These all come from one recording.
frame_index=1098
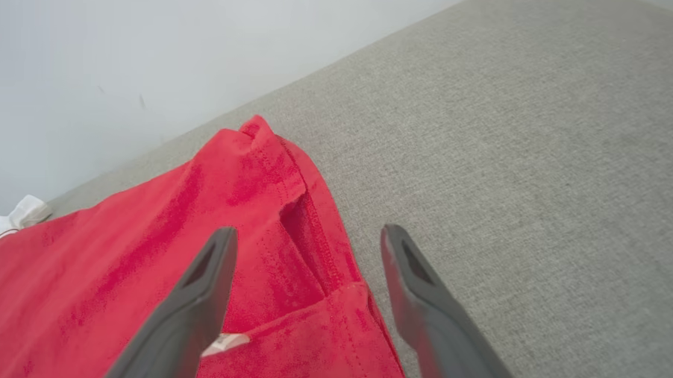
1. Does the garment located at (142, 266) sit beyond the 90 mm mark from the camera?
Yes
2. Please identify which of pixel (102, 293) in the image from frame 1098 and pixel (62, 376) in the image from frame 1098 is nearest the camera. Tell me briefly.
pixel (62, 376) in the image from frame 1098
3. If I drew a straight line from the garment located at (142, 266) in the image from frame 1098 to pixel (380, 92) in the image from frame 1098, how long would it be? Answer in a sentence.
They're about 208 mm apart.
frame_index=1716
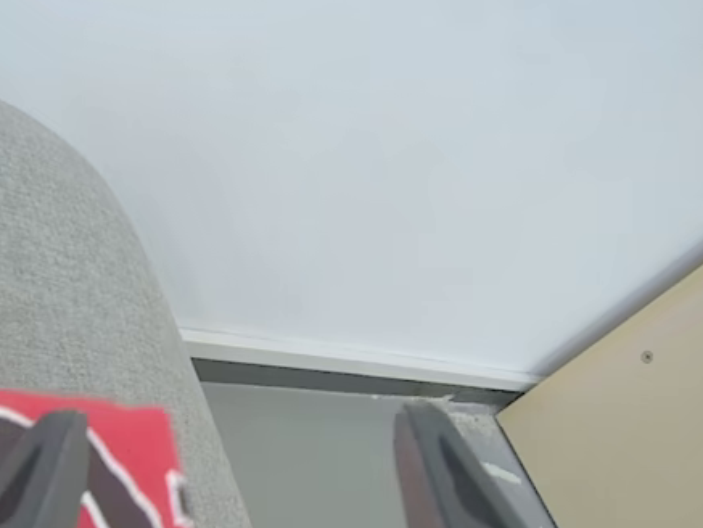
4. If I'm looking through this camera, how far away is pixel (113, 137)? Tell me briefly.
Looks like 491 mm.
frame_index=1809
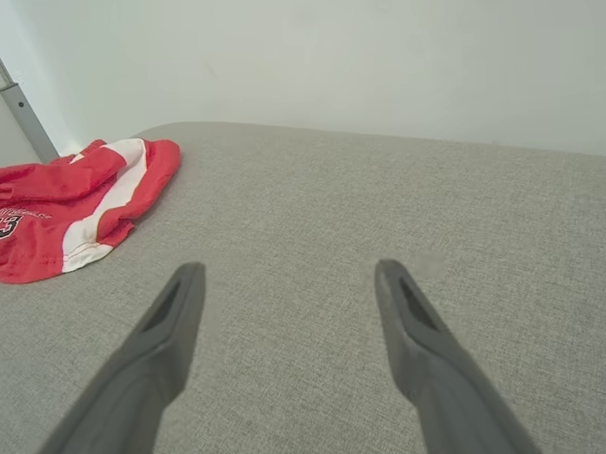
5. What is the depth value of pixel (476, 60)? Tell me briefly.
Estimated at 512 mm.
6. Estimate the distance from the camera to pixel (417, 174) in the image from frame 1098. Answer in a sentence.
Its depth is about 210 mm.
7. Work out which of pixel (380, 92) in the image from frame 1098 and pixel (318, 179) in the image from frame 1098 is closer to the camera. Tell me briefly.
pixel (318, 179) in the image from frame 1098
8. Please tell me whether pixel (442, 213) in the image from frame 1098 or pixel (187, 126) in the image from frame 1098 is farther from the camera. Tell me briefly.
Looks like pixel (187, 126) in the image from frame 1098.
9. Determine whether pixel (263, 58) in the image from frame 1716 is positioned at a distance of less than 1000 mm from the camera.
Yes
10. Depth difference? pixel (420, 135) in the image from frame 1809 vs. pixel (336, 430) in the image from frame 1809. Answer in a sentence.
I'd say 416 mm.
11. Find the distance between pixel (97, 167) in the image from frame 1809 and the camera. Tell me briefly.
Estimated at 452 mm.
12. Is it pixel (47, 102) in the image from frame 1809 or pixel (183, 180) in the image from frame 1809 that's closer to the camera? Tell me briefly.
Pixel (183, 180) in the image from frame 1809, I think.
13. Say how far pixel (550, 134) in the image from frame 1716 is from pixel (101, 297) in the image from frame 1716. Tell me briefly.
roughly 429 mm
